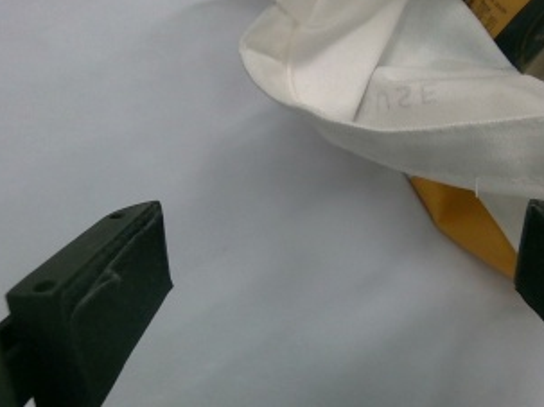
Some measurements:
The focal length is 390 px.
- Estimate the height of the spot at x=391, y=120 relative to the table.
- 2 inches
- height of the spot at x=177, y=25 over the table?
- 0 inches
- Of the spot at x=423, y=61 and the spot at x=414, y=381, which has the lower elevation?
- the spot at x=414, y=381
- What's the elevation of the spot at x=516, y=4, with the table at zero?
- 3 inches
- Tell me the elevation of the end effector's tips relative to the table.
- 3 inches
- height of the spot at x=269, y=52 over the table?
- 2 inches
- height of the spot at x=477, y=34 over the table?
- 2 inches
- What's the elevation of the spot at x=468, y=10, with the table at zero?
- 2 inches
